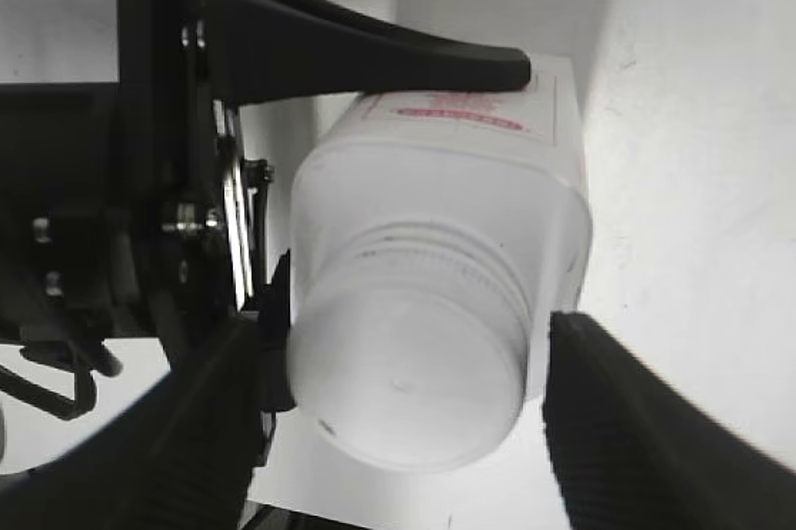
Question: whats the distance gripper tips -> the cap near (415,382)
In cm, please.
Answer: 0.6 cm

